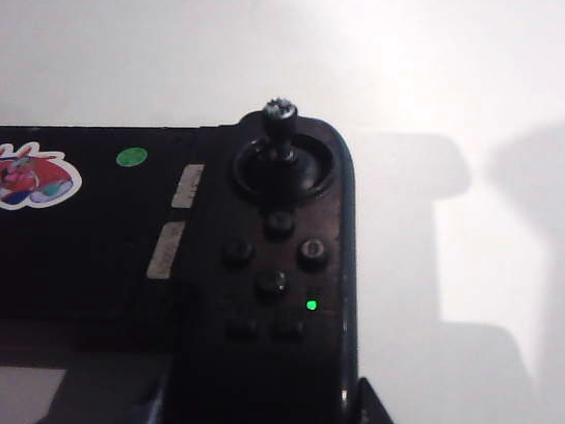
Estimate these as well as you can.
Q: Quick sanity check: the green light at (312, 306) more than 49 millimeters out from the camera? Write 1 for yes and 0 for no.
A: 1
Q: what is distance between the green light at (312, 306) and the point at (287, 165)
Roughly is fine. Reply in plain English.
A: Looks like 40 millimeters.
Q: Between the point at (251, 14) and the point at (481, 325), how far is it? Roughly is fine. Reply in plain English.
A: I'd say 197 millimeters.
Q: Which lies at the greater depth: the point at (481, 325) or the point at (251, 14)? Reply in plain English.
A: It's the point at (251, 14).
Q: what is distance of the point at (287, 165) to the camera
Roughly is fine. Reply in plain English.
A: I'd estimate 125 millimeters.
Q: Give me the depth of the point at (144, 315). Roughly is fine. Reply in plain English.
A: It's roughly 117 millimeters from the lens.
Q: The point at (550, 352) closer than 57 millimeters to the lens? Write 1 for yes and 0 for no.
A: 0
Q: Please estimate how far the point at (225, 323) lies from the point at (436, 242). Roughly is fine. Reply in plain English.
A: About 89 millimeters, straight-line.
